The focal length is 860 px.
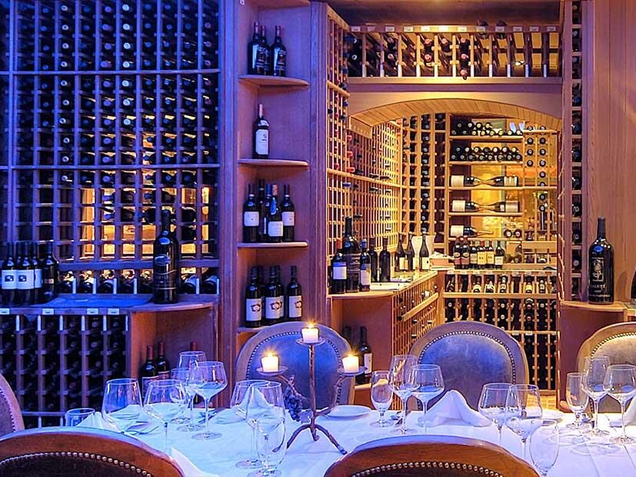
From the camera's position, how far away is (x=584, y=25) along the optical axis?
4.69 metres

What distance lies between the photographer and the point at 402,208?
789cm

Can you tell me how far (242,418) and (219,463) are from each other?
0.56ft

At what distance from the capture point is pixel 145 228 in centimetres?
486

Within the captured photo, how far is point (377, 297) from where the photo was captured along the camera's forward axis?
17.0 feet

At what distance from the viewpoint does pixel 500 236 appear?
28.2 feet

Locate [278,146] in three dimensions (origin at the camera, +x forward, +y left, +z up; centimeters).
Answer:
(491, 22, 53)

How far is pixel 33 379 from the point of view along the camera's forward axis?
14.8ft

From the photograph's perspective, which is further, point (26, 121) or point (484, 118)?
point (484, 118)

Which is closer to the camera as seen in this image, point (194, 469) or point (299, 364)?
point (194, 469)

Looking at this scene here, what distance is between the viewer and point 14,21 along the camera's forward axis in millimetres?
4662

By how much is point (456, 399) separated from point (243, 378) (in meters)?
0.92

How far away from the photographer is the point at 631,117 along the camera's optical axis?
15.2ft

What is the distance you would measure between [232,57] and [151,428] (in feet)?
8.35

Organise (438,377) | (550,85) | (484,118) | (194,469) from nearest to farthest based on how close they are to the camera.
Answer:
(194,469) < (438,377) < (550,85) < (484,118)

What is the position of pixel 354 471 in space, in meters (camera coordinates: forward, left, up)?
(1.43, -0.06, -0.39)

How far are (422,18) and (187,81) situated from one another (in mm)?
1892

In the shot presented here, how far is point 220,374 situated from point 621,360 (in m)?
1.45

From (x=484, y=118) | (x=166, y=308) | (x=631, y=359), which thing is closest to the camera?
(x=631, y=359)

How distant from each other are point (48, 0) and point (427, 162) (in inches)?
171

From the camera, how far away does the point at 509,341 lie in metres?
3.17

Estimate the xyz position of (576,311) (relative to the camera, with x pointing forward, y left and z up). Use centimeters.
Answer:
(460, -141, -40)

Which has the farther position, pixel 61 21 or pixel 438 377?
pixel 61 21
